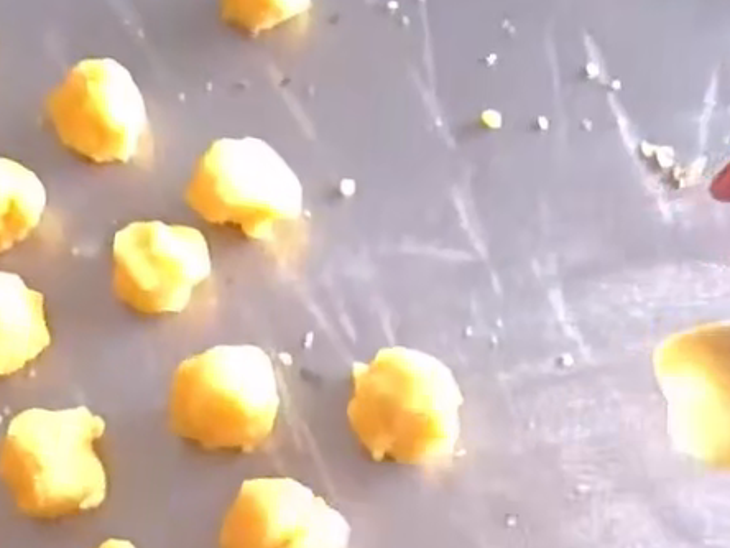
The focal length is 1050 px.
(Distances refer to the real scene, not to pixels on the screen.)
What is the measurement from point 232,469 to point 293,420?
26mm

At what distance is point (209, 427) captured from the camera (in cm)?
33.2

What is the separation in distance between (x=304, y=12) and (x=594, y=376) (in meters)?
0.190

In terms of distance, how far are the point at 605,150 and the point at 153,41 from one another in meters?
0.185

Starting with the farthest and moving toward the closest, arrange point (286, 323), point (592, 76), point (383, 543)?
point (592, 76), point (286, 323), point (383, 543)

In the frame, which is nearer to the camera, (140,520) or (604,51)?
(140,520)

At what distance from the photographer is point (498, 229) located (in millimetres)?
389

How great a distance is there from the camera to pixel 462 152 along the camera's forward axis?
0.403 metres

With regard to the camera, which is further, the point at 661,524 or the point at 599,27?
the point at 599,27

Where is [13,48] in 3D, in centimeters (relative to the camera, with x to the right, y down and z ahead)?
(-13.9, -8.9, 42.6)

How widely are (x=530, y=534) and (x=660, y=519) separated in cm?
4.3

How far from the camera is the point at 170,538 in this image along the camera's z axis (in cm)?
33.8

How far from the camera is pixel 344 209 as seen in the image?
0.393m

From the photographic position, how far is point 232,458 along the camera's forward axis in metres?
0.349

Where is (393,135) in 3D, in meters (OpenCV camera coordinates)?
(0.011, -0.053, 0.407)

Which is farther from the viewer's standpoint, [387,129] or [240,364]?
[387,129]

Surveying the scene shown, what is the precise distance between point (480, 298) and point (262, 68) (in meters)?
0.130

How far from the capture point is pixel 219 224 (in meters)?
0.380

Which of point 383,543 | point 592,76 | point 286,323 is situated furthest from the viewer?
point 592,76

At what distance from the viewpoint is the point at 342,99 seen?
0.414 meters

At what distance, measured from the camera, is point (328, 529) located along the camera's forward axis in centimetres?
32.0

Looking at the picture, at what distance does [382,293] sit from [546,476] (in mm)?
87

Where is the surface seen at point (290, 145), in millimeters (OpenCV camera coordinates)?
(-28, -49, 405)
